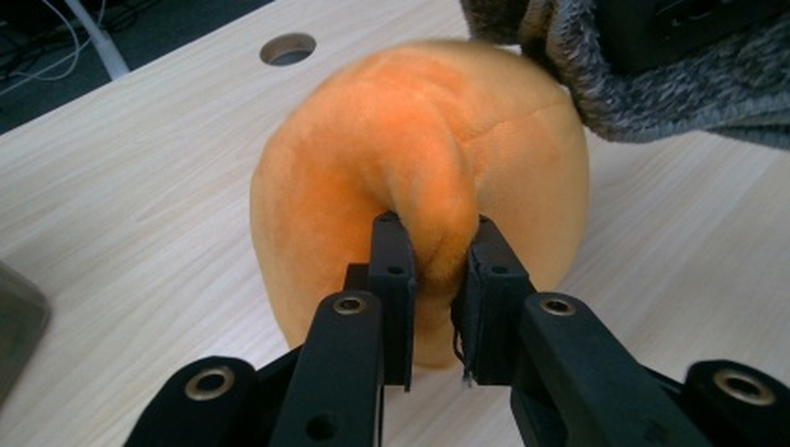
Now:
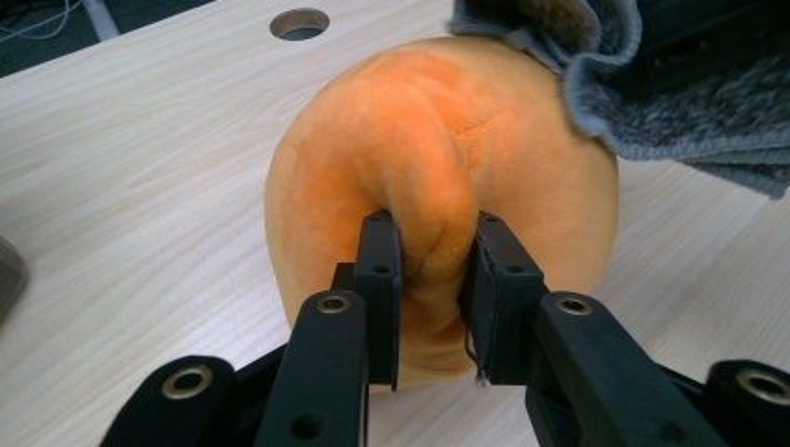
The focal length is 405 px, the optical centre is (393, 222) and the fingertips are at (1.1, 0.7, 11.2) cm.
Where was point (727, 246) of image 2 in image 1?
[715, 230]
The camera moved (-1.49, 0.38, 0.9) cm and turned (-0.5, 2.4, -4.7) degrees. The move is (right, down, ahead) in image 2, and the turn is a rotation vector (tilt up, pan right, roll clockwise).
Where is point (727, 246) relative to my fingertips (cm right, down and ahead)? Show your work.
Same point in image 1: (715, 230)
Lens distortion: small
With the camera's turn undone = (715, 230) rotated by (0.5, -2.4, 4.7) degrees = (687, 251)
Disparity in x = 687 − 727 = -40 px
Pixels from centre = 687 − 393 = 294 px
Depth = (focal length × move right − pixels from centre × move ahead) ÷ disparity = (405 × (-1.49) − 294 × 0.9) ÷ (-40) = (-603.45 − 264.6) ÷ (-40) = -868.05 ÷ (-40) = 21.7 cm
Right of the camera ≈ 18.1 cm
Down from the camera ≈ 1.3 cm
From the fingertips = (right, down, depth) − fingertips = (18.1, 1.3, 21.7) − (1.1, 0.7, 11.2) = (17.0, 0.6, 10.5) cm
If I closed now, would that point be between the fingertips? no
